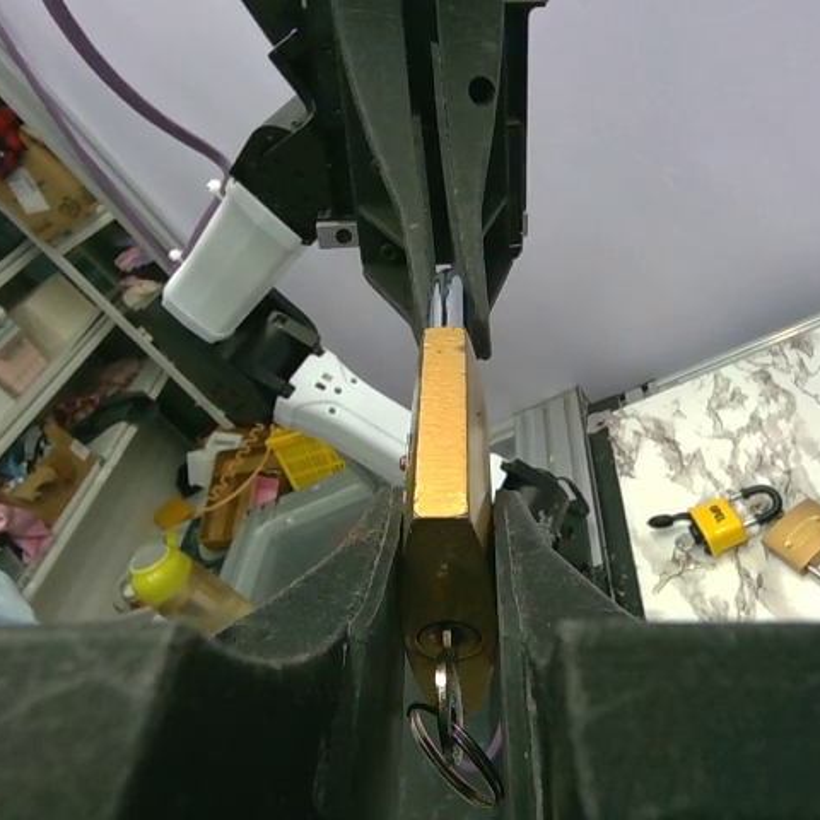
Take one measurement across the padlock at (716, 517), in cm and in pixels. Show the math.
True size ≈ 4.6 cm
Edges: (711, 500), (727, 550)
Size in the image = √((727 - 711)² + (550 - 500)²) = 52 px
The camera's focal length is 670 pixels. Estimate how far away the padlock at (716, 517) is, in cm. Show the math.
Depth = focal length · true size / size in the image = 670 · 4.6 / 52 = 59.3 cm
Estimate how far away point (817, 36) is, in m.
0.600
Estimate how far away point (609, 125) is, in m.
0.653
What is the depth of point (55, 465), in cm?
207.3
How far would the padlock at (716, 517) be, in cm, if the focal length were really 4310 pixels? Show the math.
Depth = focal length · true size / size in the image = 4310 · 4.6 / 52 = 381.3 cm
